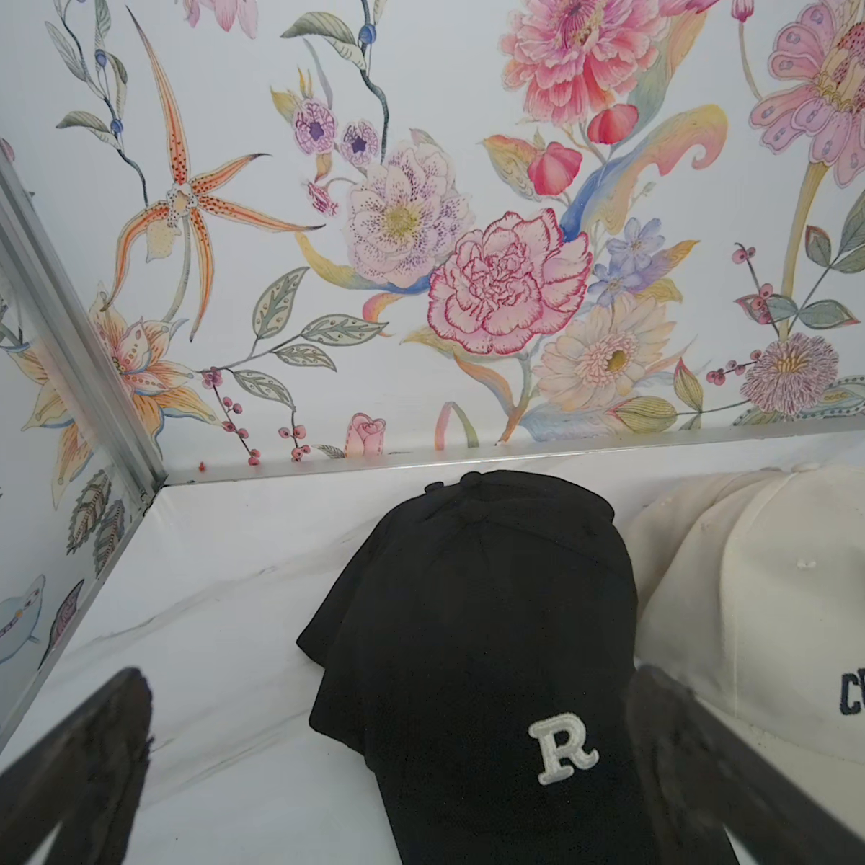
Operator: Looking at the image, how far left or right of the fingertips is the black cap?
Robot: Right 1.5 in
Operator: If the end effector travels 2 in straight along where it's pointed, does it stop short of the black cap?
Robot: Yes
